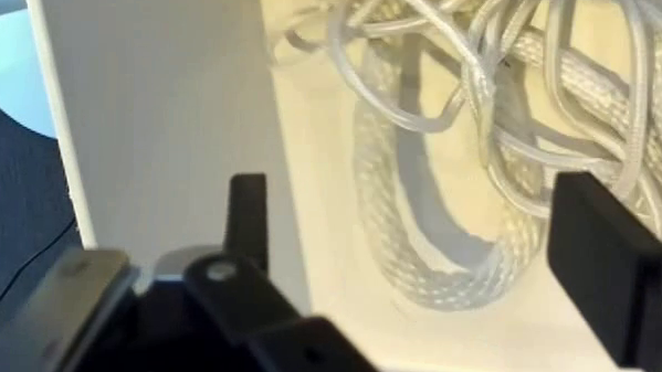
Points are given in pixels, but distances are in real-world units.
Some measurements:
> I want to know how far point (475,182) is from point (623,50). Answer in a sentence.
The segment joining point (475,182) and point (623,50) has a length of 9.4 cm.
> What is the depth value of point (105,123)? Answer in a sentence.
The estimated depth of point (105,123) from the camera is 31.5 cm.
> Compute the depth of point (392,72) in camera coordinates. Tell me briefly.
In camera coordinates, point (392,72) has a depth of 40.7 cm.
